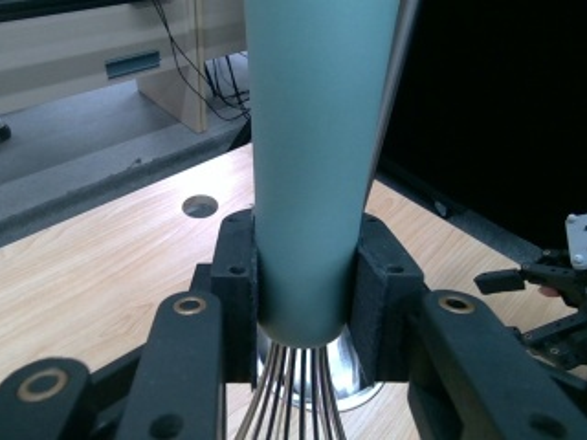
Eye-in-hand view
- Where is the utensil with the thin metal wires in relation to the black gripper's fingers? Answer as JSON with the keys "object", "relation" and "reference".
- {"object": "whisk", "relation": "between", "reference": "black gripper fingers"}
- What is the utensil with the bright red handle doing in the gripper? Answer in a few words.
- Its handle is pale teal, not red.
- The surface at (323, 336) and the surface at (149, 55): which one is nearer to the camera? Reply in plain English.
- The surface at (323, 336), it seems.
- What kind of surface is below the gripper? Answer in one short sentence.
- It is a tabletop with a light wood-grain finish.
